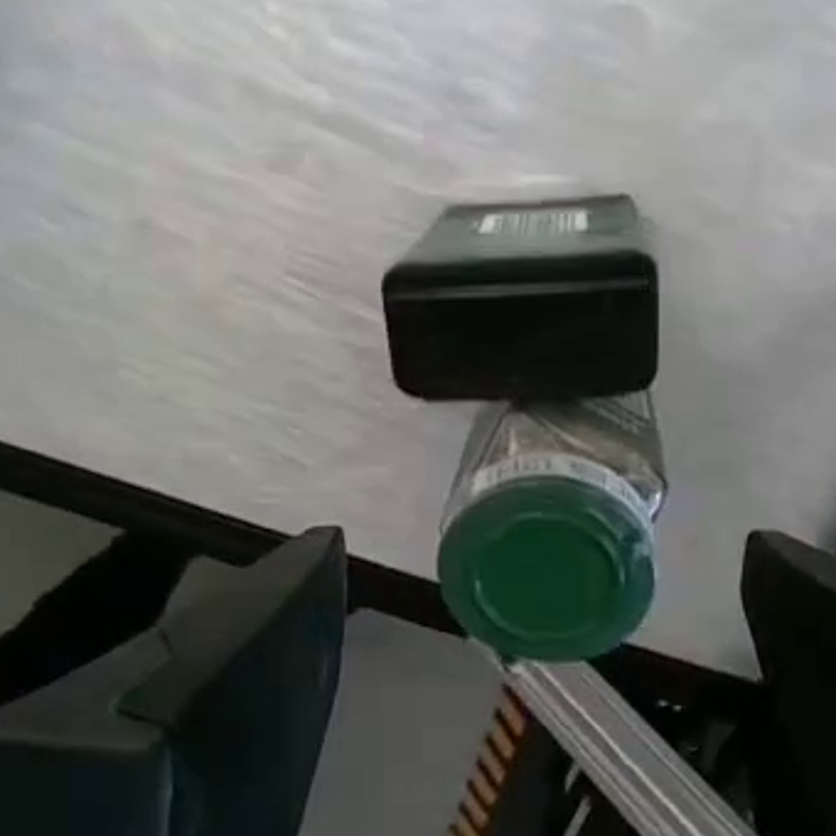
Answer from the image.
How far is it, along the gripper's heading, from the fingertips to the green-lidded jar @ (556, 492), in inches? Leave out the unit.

1.8

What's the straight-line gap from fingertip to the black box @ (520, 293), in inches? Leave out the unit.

2.8

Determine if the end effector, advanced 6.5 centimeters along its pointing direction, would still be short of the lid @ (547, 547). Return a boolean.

false

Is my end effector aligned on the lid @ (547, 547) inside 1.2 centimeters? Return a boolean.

false

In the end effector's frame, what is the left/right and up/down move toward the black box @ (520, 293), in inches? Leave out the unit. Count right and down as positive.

(-0.1, -0.9)

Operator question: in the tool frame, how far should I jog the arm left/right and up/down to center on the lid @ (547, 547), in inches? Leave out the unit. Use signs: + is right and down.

(0.1, 0.9)

